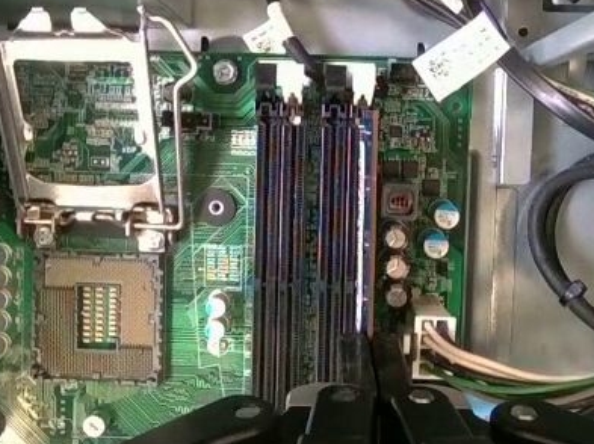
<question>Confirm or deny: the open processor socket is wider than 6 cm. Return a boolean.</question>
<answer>False</answer>
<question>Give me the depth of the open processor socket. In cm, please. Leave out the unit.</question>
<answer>19.4</answer>
